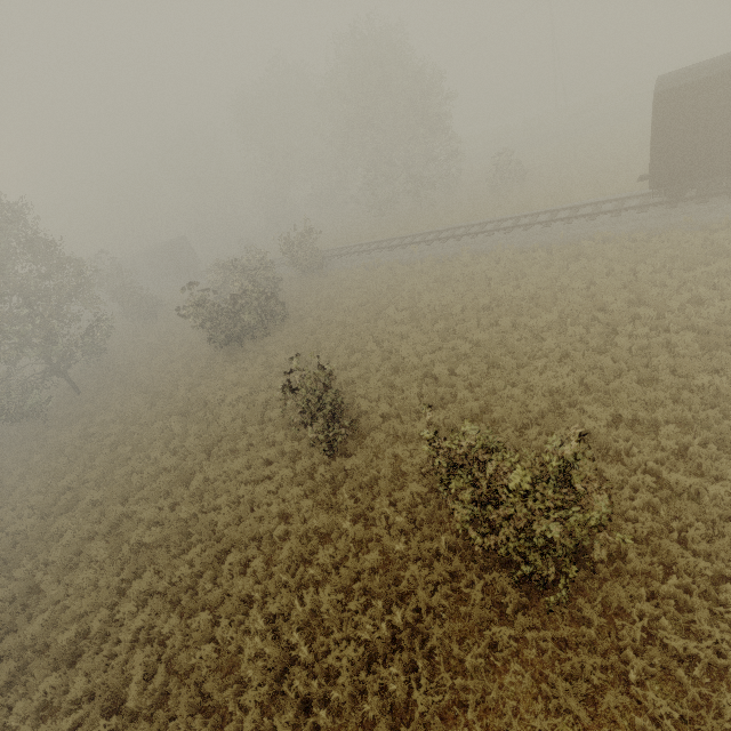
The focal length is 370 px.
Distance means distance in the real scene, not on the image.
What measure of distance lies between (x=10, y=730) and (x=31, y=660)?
1.71 metres

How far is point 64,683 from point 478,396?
44.8 feet

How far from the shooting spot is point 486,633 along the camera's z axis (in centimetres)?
675

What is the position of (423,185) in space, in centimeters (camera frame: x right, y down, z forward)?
(480, -1497, 3042)

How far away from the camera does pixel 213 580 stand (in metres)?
10.4

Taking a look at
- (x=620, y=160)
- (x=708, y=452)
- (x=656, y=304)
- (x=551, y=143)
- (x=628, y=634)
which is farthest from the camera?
(x=551, y=143)

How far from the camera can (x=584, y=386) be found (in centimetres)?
1048

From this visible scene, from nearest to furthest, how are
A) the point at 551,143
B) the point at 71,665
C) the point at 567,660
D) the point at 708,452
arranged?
the point at 567,660, the point at 708,452, the point at 71,665, the point at 551,143

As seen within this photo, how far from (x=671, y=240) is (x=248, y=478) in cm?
1908

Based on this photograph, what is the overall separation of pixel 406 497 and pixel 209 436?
9679 mm

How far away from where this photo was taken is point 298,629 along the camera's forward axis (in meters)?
8.45

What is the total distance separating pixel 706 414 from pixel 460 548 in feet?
21.7

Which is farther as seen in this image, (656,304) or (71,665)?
(656,304)

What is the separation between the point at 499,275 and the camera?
58.4ft

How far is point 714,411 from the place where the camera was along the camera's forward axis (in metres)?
8.59

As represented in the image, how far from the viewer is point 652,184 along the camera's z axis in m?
16.0

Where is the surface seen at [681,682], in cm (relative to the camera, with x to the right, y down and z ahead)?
(496, 498, 574)

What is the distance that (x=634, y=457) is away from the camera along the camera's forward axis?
8.42 meters

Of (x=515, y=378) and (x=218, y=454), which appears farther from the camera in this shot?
(x=218, y=454)

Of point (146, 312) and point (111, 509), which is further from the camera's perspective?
point (146, 312)
